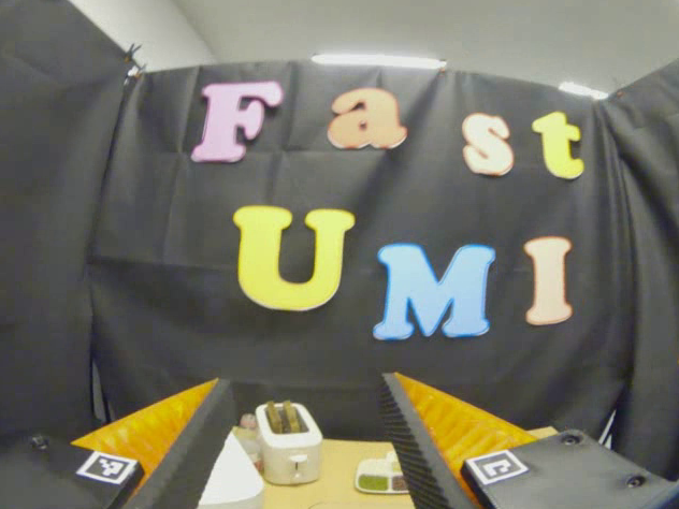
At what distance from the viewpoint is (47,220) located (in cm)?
70.4

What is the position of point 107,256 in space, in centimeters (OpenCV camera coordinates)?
(-70.8, 2.0, 88.5)

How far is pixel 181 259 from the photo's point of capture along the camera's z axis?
88.4 cm

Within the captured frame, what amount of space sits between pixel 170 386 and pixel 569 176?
4.538ft

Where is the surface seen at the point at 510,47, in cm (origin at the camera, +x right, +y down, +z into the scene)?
(131.9, -166.4, 185.4)

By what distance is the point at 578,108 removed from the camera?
89.6 cm

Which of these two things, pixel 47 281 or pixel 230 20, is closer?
pixel 47 281

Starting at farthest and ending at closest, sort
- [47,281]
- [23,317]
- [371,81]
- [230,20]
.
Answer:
[230,20], [371,81], [47,281], [23,317]

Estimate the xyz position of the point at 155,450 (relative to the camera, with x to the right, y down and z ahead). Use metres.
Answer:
(-0.058, 0.077, 0.085)

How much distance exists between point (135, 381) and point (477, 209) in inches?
44.79

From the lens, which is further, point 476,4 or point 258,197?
point 476,4

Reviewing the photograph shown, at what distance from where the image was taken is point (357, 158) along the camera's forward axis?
2.971ft

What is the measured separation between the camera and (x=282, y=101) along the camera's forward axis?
0.94 meters

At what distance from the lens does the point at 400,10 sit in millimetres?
1763

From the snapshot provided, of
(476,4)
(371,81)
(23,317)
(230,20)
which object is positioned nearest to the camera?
(23,317)

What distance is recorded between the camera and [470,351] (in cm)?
82.3

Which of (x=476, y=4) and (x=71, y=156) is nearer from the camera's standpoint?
(x=71, y=156)

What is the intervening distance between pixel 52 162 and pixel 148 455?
1.05 meters

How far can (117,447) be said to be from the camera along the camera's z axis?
3.04 inches

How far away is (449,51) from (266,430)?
9.187 ft

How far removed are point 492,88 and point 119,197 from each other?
128.1 cm

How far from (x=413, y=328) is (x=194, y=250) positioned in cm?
62.9

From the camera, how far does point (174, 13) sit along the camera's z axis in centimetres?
169.4
